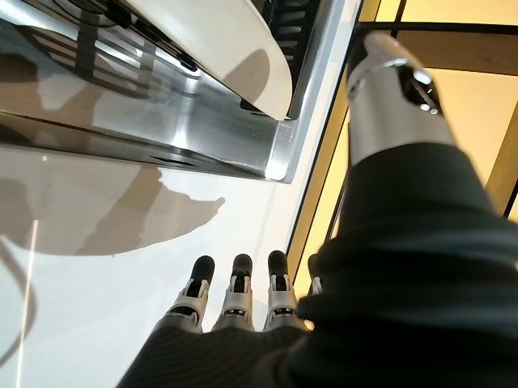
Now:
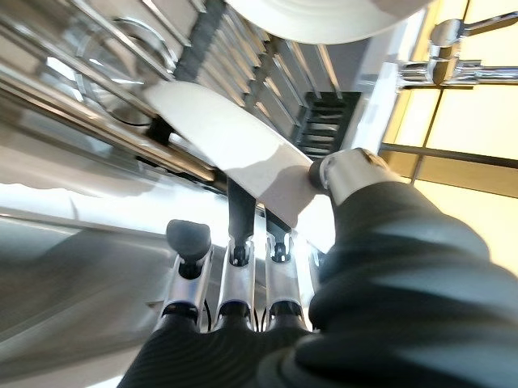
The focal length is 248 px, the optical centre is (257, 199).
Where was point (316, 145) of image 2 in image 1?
[289, 23]
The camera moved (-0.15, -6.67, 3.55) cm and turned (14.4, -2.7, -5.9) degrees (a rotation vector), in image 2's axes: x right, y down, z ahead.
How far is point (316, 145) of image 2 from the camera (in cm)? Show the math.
In image 1: (289, 23)
Lens distortion: small
With the camera's turn undone = (289, 23) rotated by (-14.4, 2.7, 5.9) degrees = (309, 107)
Parallax in y = 107 - 145 = -38 px
Pixels from centre = 107 - 199 = -92 px
Depth = (focal length * move down - pixels from centre * move ahead) / parallax = (248 * (-6.67) - (-92) * 3.55) / (-38) = (-1654.16 - (-326.6)) / (-38) = -1327.56 / (-38) = 34.9 cm
